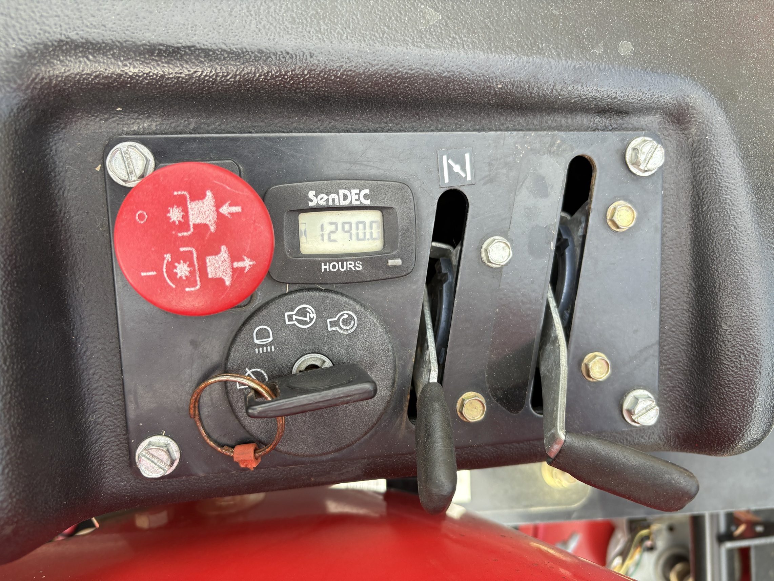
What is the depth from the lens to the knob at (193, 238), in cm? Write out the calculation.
Edges: (113, 238), (274, 238)
Physical span across the view ≈ 4.5 cm
Span in the image = 274 − 113 = 161 px
Focal length ≈ 580 px
Distance from the camera = focal length × physical span / span in the image = 580 × 4.5 / 161 = 16.2 cm
